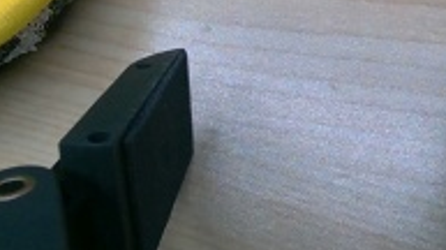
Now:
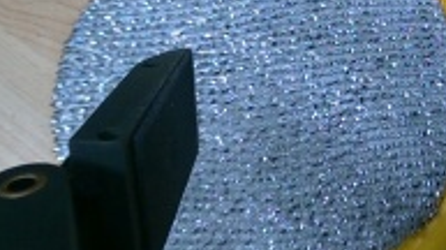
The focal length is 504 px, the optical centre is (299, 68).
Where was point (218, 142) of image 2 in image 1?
out of view
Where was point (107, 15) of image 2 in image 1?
out of view
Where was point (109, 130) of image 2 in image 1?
on the gripper
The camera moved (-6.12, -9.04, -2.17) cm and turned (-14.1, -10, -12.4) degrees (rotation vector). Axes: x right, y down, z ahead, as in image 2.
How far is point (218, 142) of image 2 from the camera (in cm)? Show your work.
Same point in image 1: out of view, so can't triangulate
Depth by eye ≈ 12.5 cm
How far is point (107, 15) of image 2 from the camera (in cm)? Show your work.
Same point in image 1: out of view, so can't triangulate
Depth by eye ≈ 13.3 cm
